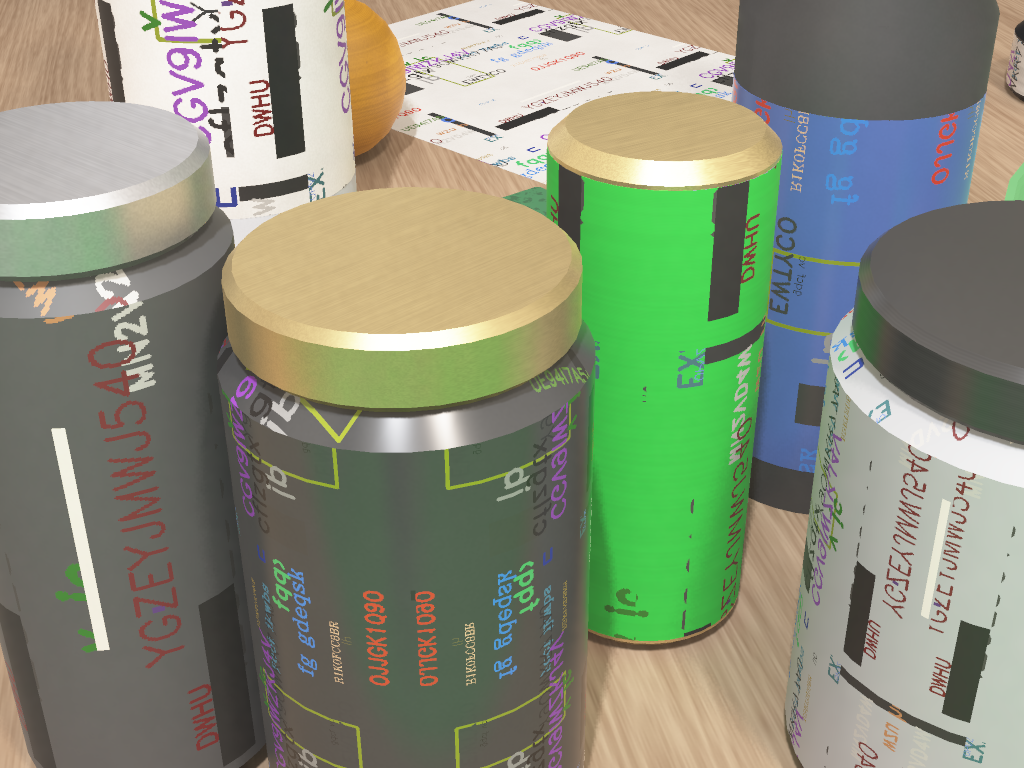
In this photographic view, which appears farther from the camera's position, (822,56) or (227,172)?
(227,172)

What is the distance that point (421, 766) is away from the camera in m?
0.27

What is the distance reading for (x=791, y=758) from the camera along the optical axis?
32.9 centimetres

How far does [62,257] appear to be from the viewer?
0.24 metres

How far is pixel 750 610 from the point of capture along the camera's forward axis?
1.229 ft

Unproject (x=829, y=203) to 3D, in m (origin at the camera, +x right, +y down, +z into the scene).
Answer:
(0.083, -0.047, 0.362)

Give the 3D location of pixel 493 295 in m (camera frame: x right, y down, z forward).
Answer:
(-0.003, -0.015, 0.239)

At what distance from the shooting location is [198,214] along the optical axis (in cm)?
26.2

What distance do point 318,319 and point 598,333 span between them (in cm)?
9.9

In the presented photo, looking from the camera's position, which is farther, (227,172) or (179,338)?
(227,172)

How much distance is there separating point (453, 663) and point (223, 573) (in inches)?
2.44

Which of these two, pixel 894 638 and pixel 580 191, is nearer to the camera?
pixel 894 638

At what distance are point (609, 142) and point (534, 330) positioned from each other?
0.270 feet

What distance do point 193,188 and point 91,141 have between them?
0.03 meters

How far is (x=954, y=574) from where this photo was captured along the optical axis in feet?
0.85

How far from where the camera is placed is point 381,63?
61.7 centimetres

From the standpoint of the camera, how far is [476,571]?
0.819 ft

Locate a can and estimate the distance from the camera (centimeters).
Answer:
(668, 344), 31.2 centimeters
